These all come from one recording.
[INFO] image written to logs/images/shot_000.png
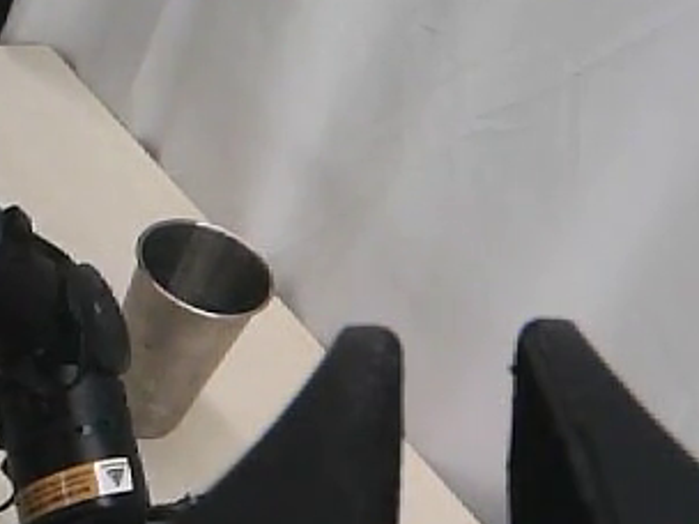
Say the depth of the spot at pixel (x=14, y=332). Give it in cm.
Around 50.4 centimeters
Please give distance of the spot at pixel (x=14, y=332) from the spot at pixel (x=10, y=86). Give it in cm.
Around 53.5 centimeters
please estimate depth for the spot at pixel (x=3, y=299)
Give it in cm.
Around 49.4 centimeters
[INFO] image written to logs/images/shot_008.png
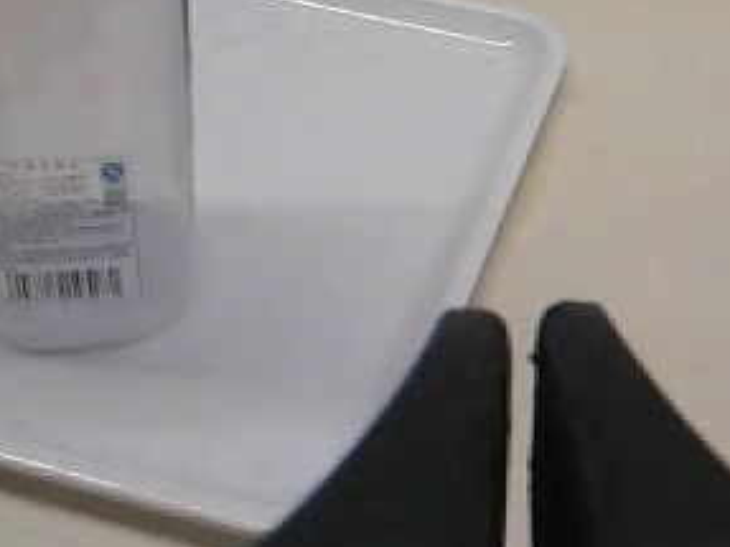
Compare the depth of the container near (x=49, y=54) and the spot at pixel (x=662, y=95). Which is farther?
The spot at pixel (x=662, y=95)
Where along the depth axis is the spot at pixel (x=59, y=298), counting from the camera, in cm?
Around 36.6 centimeters
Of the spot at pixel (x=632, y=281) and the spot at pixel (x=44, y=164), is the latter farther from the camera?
No
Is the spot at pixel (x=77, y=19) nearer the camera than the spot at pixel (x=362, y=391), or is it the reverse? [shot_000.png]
The spot at pixel (x=362, y=391)
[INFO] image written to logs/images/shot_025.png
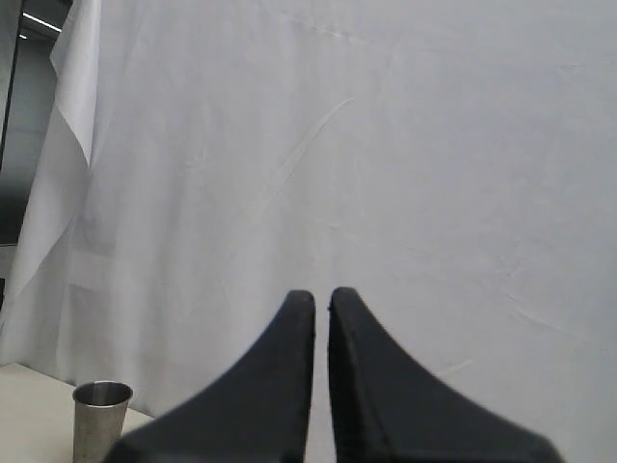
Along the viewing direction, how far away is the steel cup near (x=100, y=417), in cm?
Around 73.5 centimeters
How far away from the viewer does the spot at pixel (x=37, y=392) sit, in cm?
Around 96.2 centimeters
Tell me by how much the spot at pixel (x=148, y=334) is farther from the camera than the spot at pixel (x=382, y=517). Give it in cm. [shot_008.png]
Around 30.5 centimeters
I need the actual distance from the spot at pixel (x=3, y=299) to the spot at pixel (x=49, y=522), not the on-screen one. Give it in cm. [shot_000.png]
Around 9.5 centimeters
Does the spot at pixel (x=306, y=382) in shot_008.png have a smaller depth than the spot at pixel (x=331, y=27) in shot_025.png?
Yes
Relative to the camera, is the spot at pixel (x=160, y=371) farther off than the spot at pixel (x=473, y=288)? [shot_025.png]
Yes
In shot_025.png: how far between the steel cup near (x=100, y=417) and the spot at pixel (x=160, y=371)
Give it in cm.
Around 21.5 centimeters
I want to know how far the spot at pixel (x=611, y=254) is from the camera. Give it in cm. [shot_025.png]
Around 70.4 centimeters
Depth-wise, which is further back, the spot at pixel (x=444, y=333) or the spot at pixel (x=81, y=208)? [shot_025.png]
The spot at pixel (x=81, y=208)
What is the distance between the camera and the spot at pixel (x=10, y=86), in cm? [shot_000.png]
Around 98.5 centimeters
